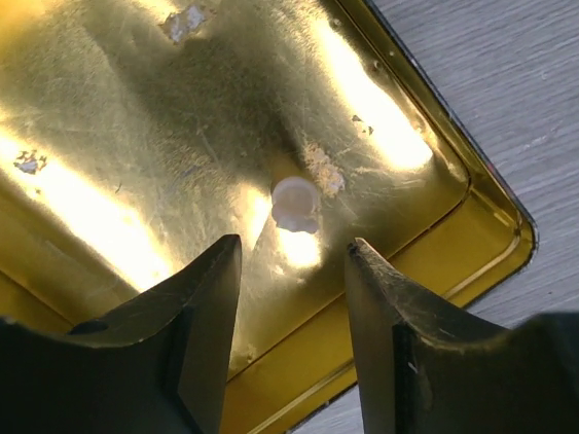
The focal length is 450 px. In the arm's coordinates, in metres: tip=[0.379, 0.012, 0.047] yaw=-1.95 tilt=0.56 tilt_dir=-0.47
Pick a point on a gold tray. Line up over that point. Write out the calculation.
Gold tray: at (114, 79)
Spot straight below the gripper: (288, 234)
Offset right in the picture ≈ -0.061 m
Offset up in the picture ≈ 0.052 m
Picture right, in the arm's axes = (cos(yaw), sin(yaw)) = (cos(-1.95), sin(-1.95)) = (-0.370, -0.929)
Picture up, in the arm's axes = (-sin(yaw), cos(yaw)) = (0.929, -0.370)
Move = offset right * picture right + offset up * picture up = -0.061 * (-0.370, -0.929) + 0.052 * (0.929, -0.370) = (0.071, 0.037) m
New position = tip + move = (0.379, 0.012) + (0.071, 0.037) = (0.450, 0.049) m
Distance to move = sqrt(0.071^2 + 0.037^2) = 0.080 m
Lined up before moving (within 0.02 m)? 0.080 >= 0.02, so no
